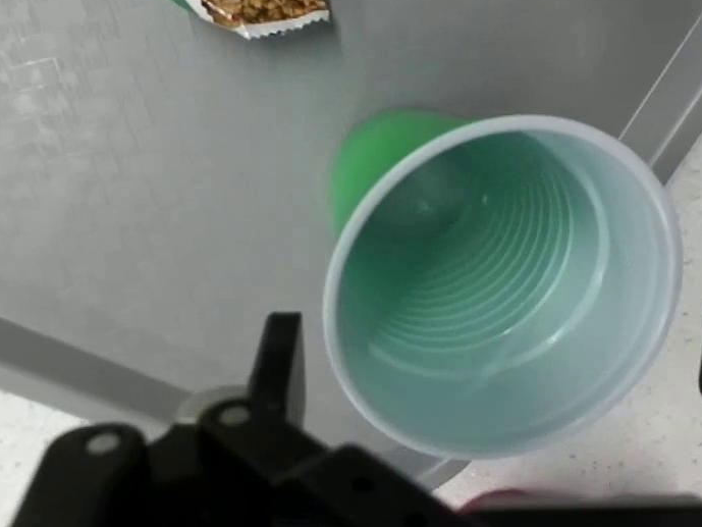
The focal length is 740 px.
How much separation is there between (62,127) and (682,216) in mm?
255

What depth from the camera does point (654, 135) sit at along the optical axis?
0.959 ft

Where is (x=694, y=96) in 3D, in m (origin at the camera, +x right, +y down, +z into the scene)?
(0.133, -0.065, 0.285)

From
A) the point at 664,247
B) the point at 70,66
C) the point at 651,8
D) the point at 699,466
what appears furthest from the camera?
the point at 699,466

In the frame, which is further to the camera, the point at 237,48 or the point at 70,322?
the point at 70,322

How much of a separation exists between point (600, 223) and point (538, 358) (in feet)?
0.14

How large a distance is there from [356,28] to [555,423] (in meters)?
0.16

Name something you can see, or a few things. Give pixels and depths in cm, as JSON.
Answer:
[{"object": "gray tray", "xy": [11, 170], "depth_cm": 26.9}]

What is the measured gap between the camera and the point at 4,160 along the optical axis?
268mm

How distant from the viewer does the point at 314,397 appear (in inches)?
12.75

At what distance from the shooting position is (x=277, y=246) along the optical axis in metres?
0.30

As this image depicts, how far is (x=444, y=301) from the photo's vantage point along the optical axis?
0.26 metres

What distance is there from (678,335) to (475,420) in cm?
18.3

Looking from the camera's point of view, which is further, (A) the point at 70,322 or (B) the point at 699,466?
(B) the point at 699,466

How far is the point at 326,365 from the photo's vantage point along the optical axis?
0.32 metres

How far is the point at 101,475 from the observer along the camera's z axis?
99mm

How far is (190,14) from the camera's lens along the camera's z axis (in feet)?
0.85

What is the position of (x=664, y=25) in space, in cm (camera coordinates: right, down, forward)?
(12.2, -9.2, 28.5)
